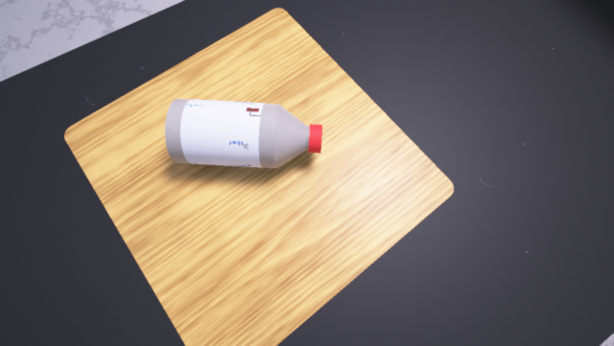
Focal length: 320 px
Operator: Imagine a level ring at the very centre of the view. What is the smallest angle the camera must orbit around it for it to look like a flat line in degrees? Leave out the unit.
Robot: 71
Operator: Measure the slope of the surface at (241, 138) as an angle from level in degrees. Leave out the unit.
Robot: 33
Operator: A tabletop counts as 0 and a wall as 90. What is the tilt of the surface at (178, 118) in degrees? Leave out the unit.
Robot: 4
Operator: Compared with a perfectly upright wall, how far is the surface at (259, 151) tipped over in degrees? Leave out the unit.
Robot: 37
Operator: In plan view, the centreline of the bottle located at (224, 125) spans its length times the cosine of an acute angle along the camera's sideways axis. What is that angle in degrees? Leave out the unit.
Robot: 3
